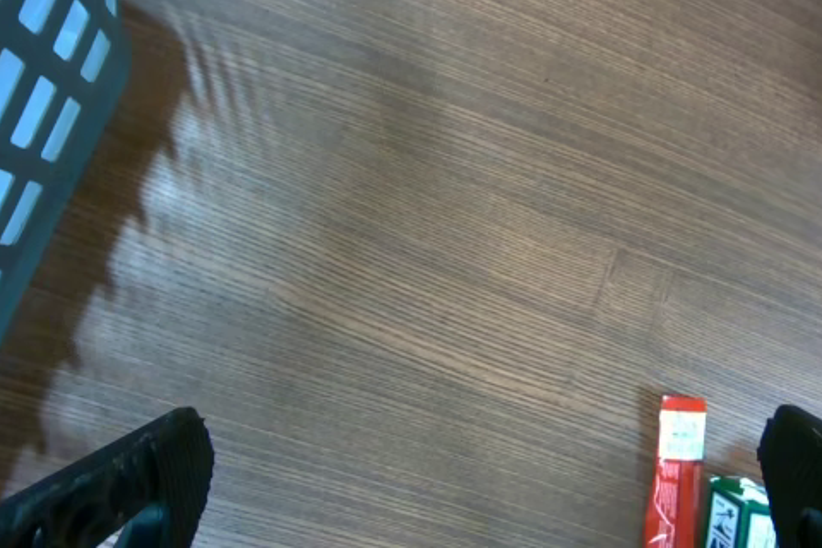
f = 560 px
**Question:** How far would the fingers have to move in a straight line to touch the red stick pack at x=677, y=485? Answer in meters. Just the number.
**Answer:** 0.249

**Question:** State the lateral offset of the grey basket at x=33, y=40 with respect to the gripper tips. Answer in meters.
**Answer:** left 0.157

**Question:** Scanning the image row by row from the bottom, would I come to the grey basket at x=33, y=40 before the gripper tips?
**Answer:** no

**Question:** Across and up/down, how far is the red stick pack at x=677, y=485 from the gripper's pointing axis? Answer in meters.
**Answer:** right 0.102, then down 0.178

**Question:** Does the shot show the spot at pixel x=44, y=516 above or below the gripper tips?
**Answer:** below

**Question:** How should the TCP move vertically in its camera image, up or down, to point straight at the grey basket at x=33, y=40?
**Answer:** up

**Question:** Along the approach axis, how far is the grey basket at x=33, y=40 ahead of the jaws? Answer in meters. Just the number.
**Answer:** 0.129

